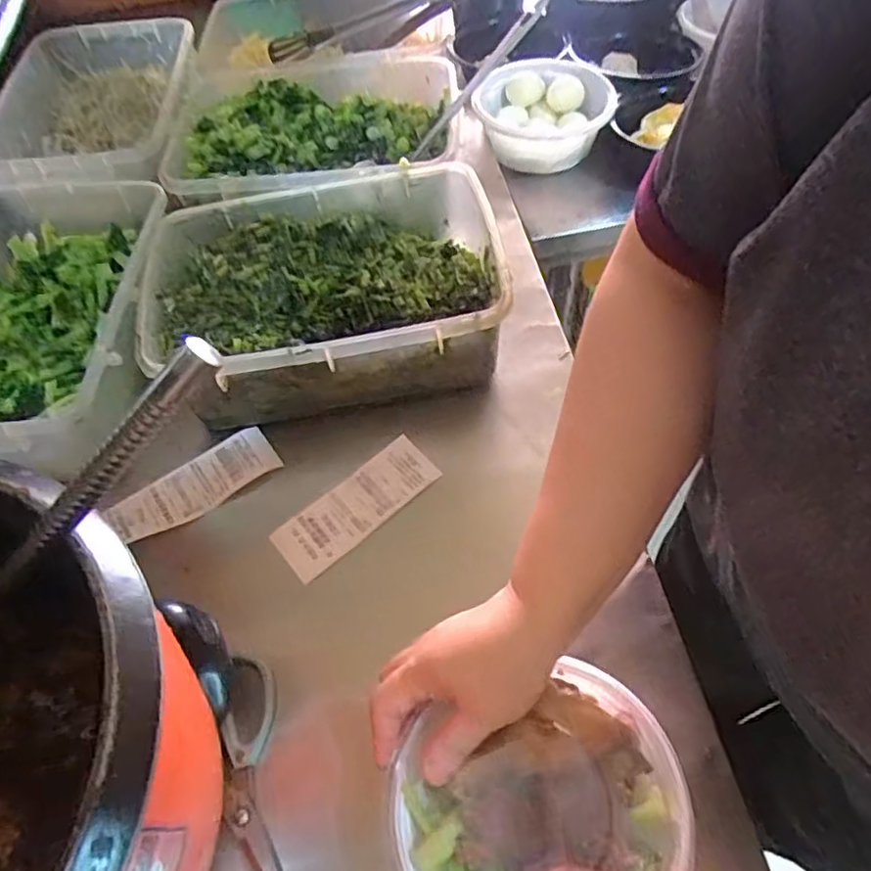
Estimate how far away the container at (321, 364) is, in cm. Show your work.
Edges: (137, 333), (509, 269)
Actual size ≈ 35.5 cm
Size in the image = √((509 - 137)² + (333 - 269)²) = 377 px
Focal length ≈ 650 px
Distance from the camera = focal length · actual size / size in the image = 650 · 35.5 / 377 = 61.2 cm
